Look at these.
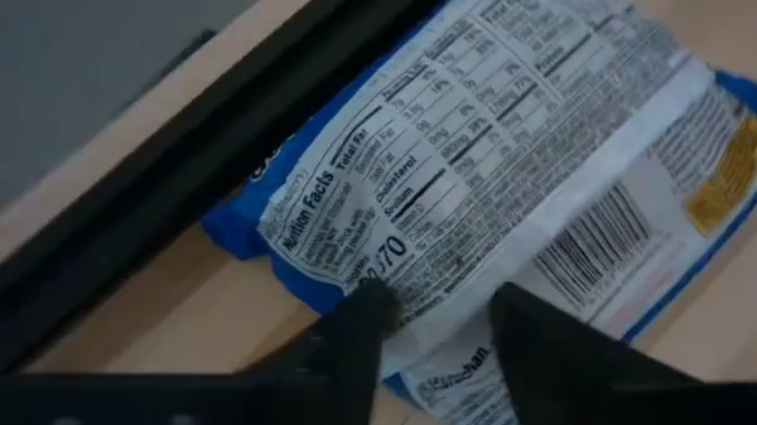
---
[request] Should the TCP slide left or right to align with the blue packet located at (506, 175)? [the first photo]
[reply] right
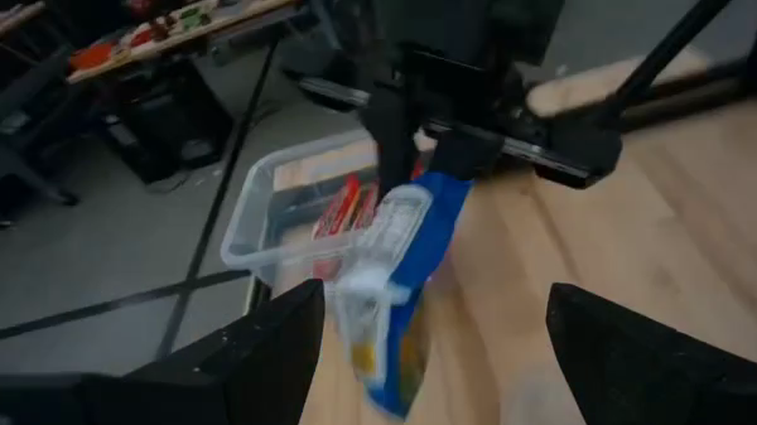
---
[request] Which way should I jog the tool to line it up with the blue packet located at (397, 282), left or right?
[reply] left
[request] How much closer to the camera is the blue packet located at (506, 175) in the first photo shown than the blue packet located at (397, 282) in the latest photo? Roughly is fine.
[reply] 4 inches
